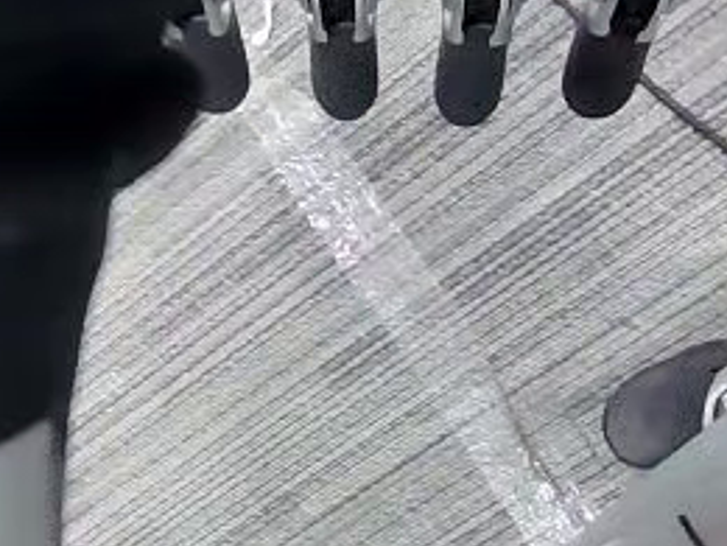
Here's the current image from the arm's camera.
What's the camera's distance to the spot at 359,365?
65.0 cm
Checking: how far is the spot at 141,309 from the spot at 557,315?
33.7 cm
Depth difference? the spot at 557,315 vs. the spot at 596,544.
44.9 cm
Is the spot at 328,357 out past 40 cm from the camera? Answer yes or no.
yes
